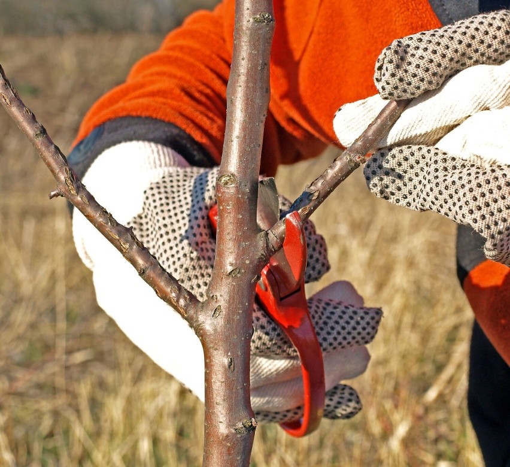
the white knit glove at x=190, y=259 grasp width:
96 millimeters
the thin twig at x=338, y=170 depth value:
369 millimeters
